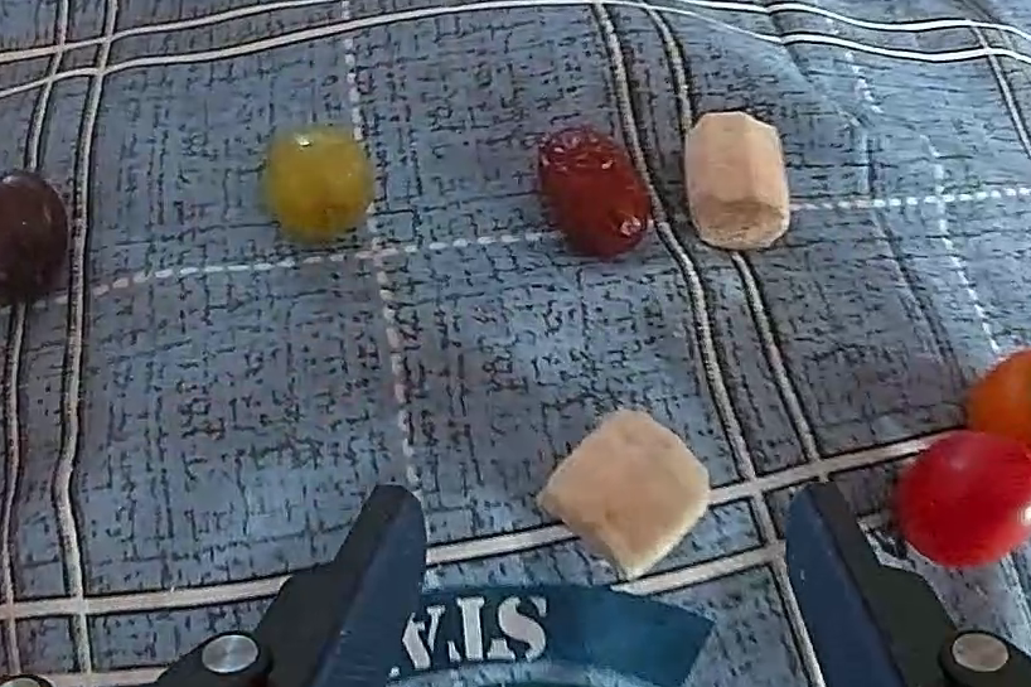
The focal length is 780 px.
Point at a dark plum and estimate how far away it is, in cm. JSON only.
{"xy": [10, 233], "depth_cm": 13.0}
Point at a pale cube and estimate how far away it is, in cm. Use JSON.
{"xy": [628, 492], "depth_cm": 13.2}
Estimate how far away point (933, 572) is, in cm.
15.9
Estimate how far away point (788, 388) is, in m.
0.174
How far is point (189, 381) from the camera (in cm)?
14.2
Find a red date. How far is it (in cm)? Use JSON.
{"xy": [594, 189], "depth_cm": 17.2}
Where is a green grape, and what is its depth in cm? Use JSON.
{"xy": [316, 183], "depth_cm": 15.5}
